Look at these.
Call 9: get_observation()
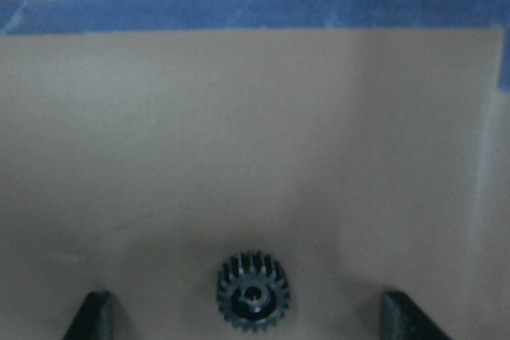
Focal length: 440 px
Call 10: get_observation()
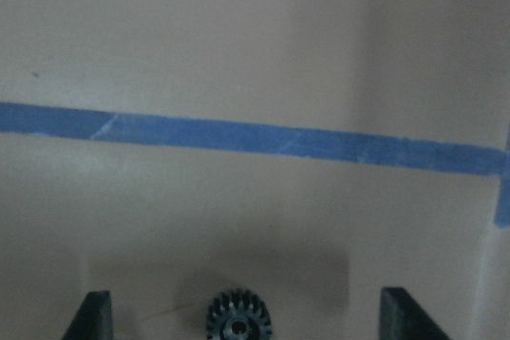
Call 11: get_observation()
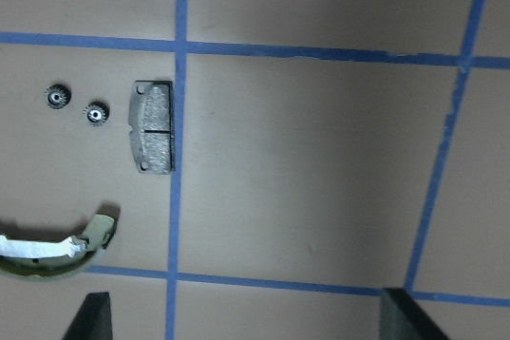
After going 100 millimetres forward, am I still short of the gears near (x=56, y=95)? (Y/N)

Y

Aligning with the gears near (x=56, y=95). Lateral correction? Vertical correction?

153 millimetres left and 71 millimetres up.

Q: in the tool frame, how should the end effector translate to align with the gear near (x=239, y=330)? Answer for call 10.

Correction is 2 millimetres left and 6 millimetres down.

